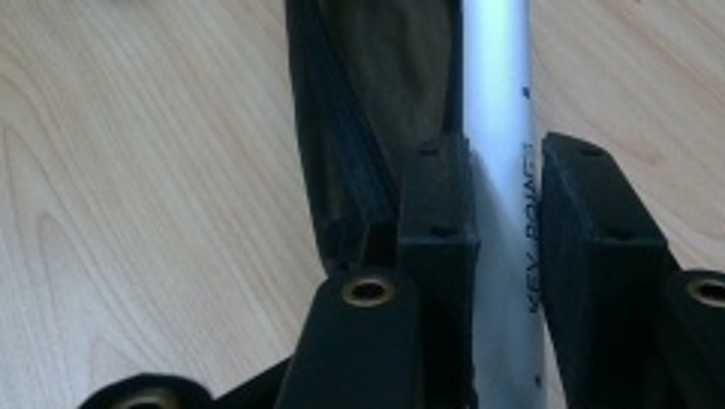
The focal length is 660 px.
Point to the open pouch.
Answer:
[365,58]

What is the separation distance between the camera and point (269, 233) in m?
0.262

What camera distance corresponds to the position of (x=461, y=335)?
80 millimetres

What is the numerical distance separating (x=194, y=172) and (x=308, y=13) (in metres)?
0.098

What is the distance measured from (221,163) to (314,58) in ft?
0.297

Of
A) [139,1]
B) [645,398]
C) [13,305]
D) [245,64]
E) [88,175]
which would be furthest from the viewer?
[139,1]

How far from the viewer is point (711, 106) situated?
0.911ft

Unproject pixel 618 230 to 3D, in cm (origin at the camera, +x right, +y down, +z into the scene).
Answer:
(3.0, 0.3, 7.4)

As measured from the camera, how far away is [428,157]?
97mm

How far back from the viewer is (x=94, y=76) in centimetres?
30.4

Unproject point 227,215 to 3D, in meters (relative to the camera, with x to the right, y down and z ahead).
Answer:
(-0.052, 0.004, 0.267)

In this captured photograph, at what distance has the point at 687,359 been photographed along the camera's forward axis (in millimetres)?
63

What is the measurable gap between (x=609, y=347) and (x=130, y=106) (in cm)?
26.1

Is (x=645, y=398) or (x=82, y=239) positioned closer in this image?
(x=645, y=398)

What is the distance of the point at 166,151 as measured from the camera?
283mm

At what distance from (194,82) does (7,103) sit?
79 mm

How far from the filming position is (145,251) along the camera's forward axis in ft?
0.859

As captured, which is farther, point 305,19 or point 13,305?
point 13,305
